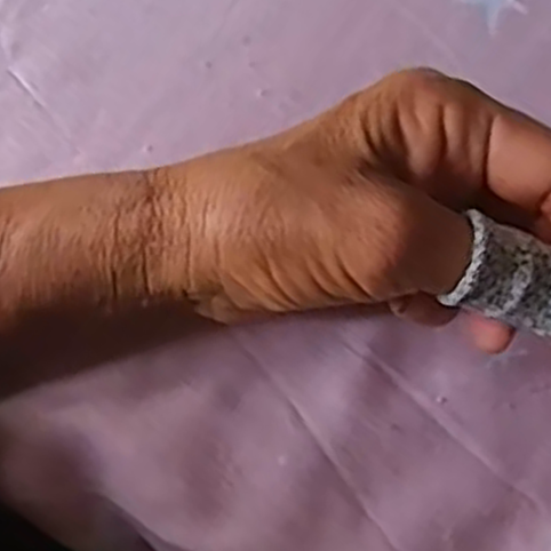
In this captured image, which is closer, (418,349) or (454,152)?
(454,152)

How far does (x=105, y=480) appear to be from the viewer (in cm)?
29.0

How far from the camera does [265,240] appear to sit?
23.2 cm

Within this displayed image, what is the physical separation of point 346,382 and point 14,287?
11.1 cm

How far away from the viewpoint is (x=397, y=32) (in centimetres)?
32.7

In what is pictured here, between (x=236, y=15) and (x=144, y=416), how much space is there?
14.5cm

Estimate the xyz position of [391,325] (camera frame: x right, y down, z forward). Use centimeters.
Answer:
(3.8, 1.7, 30.5)

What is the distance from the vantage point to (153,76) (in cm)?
31.6

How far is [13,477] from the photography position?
0.299 meters

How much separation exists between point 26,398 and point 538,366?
0.550ft

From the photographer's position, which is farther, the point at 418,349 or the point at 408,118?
the point at 418,349

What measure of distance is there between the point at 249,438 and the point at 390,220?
0.098 metres

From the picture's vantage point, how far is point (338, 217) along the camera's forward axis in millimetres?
229

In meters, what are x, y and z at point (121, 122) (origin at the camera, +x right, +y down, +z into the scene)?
(-0.053, -0.052, 0.312)

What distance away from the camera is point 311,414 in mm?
293

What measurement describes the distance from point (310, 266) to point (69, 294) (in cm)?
6.9

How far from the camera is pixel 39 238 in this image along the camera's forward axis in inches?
9.66

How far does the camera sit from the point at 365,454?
292 millimetres

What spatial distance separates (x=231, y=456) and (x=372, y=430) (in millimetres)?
46

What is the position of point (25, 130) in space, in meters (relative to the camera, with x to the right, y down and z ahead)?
(-0.085, -0.049, 0.309)
